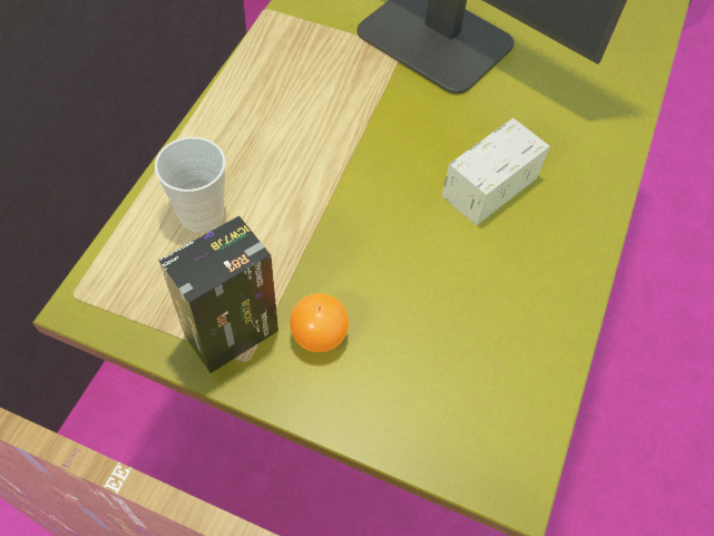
depth to the monitor near (480,44): 1.20 meters.
the cup near (191,173) camera range: 0.99 meters.
depth to the box near (494,171): 0.99 meters.
the surface at (300,454) observed depth: 1.71 meters.
point-to-point distance the monitor near (480,44)–the box near (494,171): 0.32 meters.
depth order the surface at (225,471) vs the surface at (0,331) - farther: The surface at (225,471).
depth reading for the surface at (426,37): 1.20 meters.
